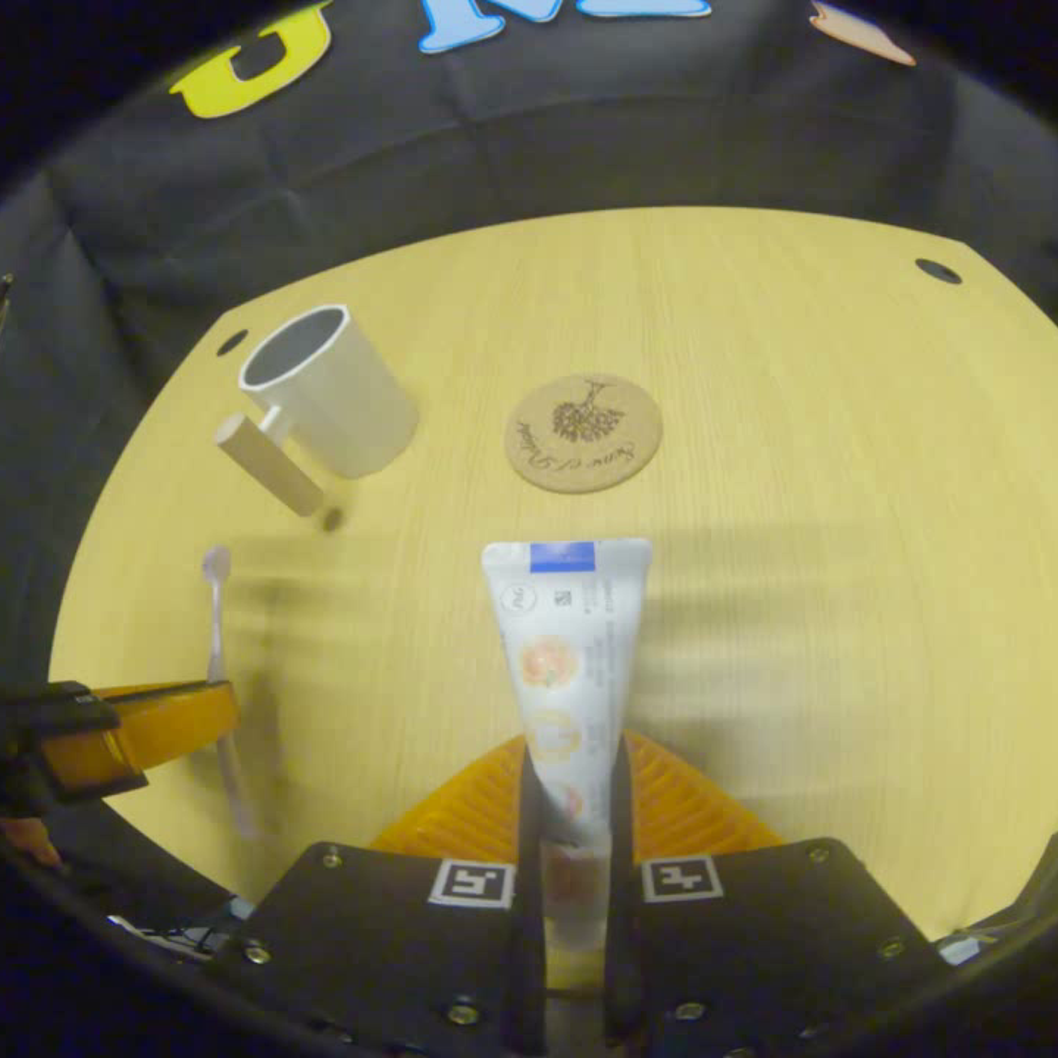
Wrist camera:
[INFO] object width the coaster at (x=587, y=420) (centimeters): 9.0
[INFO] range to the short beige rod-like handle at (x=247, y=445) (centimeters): 18.2
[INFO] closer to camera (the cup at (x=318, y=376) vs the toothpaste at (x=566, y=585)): toothpaste
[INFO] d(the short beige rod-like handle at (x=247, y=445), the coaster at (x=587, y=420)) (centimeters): 18.7
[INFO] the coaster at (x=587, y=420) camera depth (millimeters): 268
